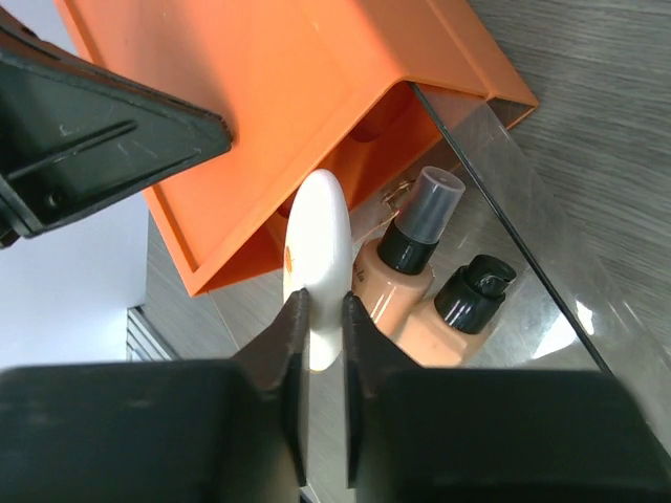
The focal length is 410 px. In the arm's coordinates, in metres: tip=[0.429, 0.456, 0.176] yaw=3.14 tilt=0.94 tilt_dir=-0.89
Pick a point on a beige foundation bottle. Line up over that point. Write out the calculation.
Beige foundation bottle: at (444, 332)
Spot straight below the gripper: (383, 281)
Error right in the picture ≈ 0.024 m
Error up in the picture ≈ -0.020 m
Picture right, in the arm's axes = (cos(yaw), sin(yaw)) = (cos(3.14), sin(3.14)) = (-1.000, 0.002)
Picture up, in the arm's axes = (-sin(yaw), cos(yaw)) = (-0.002, -1.000)
Move = error right × picture right + error up × picture up = 0.024 × (-1.000, 0.002) + (-0.020) × (-0.002, -1.000) = (-0.024, 0.020) m
Target = tip + move = (0.429, 0.456) + (-0.024, 0.020) = (0.405, 0.476) m
Distance to move = √((-0.024)² + 0.020²) = 0.031 m
Lined up before moving (within 0.02 m)? 0.031 ≥ 0.02, so no
